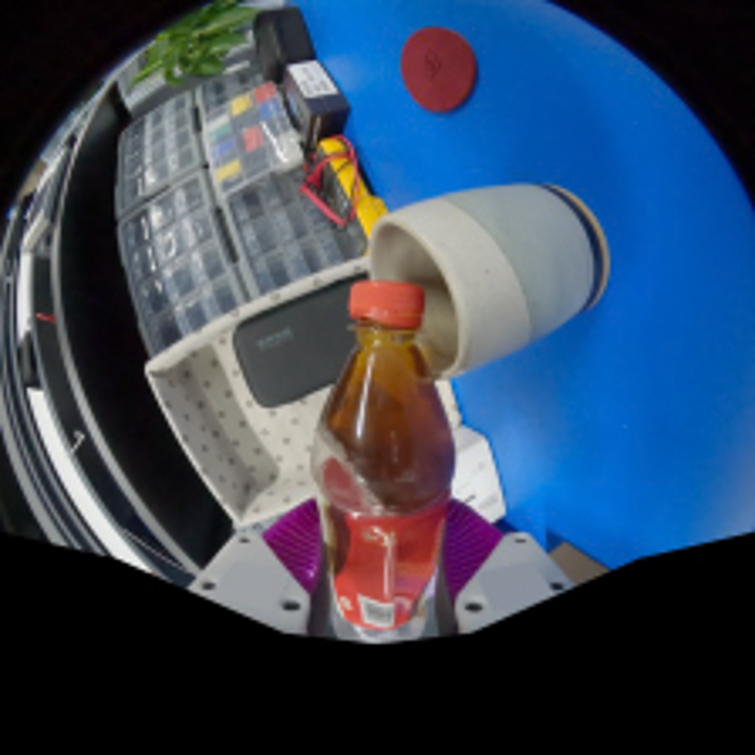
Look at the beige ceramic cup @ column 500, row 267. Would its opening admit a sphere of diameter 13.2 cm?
Nope
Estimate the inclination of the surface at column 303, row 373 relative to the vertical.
Roughly 1°
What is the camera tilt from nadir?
Roughly 80°
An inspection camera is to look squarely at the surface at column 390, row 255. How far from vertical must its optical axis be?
Roughly 83°
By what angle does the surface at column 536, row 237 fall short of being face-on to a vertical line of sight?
Roughly 89°
